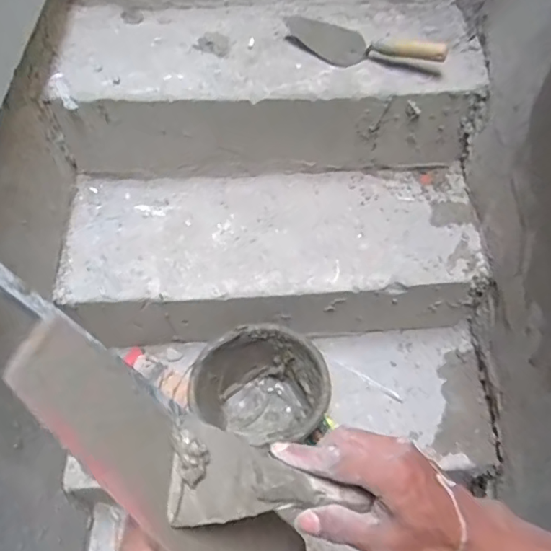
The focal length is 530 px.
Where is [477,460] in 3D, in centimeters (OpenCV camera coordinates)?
(37.7, 34.4, 98.9)

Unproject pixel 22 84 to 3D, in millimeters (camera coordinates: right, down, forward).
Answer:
(-402, -304, 845)

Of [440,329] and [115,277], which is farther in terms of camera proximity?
[440,329]

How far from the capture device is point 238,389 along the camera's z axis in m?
1.07

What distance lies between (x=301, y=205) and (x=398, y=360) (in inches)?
14.96

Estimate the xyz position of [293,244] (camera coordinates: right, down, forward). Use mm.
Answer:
(34, -59, 1027)

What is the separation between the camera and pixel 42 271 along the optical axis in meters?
0.94

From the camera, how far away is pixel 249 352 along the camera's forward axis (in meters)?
1.06

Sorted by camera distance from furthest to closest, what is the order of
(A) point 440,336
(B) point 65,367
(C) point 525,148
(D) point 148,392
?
1. (A) point 440,336
2. (D) point 148,392
3. (C) point 525,148
4. (B) point 65,367

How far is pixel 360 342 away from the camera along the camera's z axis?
113.5cm

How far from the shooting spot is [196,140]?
1.08 meters

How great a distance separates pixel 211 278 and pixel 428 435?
1.700 feet

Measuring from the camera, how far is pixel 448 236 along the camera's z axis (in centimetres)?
103.2

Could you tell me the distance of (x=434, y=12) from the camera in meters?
1.08

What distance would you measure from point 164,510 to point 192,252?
76.0 cm

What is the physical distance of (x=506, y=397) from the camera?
93.6 centimetres

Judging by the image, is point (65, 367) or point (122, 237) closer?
point (65, 367)

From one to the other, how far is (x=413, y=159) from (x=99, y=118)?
2.080 feet

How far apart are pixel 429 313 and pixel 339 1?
0.67 m

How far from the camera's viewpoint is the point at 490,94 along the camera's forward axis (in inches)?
37.68

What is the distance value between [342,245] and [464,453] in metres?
0.45

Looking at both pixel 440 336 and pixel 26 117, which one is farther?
pixel 440 336

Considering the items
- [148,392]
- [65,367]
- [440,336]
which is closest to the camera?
[65,367]
